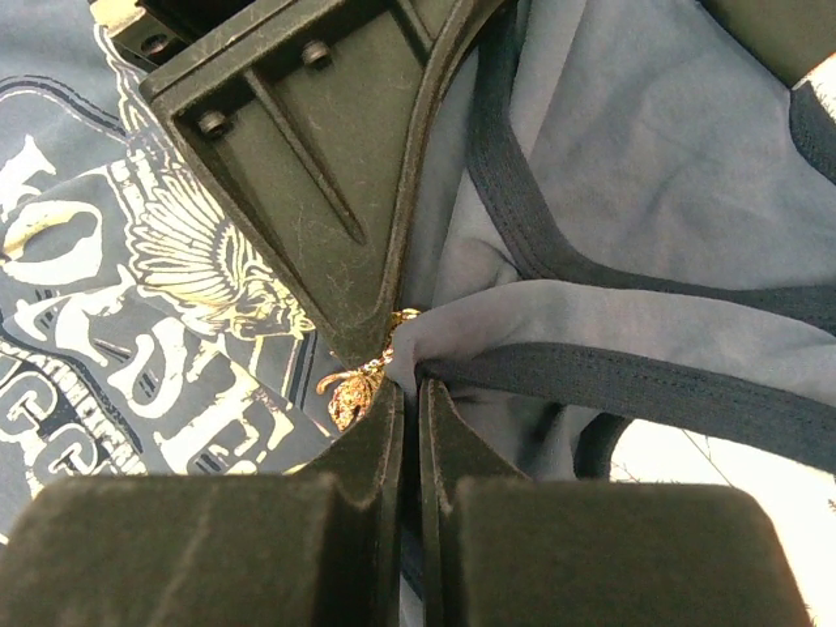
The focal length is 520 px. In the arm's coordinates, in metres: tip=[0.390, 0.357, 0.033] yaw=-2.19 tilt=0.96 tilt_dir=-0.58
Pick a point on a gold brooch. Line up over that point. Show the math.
Gold brooch: pixel (350, 382)
Where the gripper would land: (417, 383)
Offset right in the picture ≈ -0.020 m
Offset up in the picture ≈ 0.000 m
Picture right, in the arm's axes = (cos(yaw), sin(yaw)) = (cos(-2.19), sin(-2.19)) = (-0.580, -0.814)
Picture up, in the arm's axes = (-sin(yaw), cos(yaw)) = (0.814, -0.580)
Move = offset right × picture right + offset up × picture up = -0.020 × (-0.580, -0.814) + 0.000 × (0.814, -0.580) = (0.012, 0.016) m
Target = tip + move = (0.390, 0.357) + (0.012, 0.016) = (0.402, 0.373) m
Distance to move = √(0.012² + 0.016²) = 0.02000 m
Lined up already (within 0.02 m)? 0.02000 ≥ 0.02, so no
